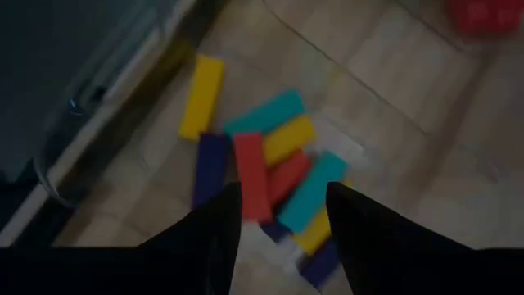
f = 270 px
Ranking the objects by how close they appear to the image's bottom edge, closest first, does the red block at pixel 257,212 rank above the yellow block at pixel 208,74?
yes

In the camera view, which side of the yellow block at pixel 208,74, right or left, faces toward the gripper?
right

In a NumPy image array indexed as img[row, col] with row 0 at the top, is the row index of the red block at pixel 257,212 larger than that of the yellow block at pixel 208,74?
yes

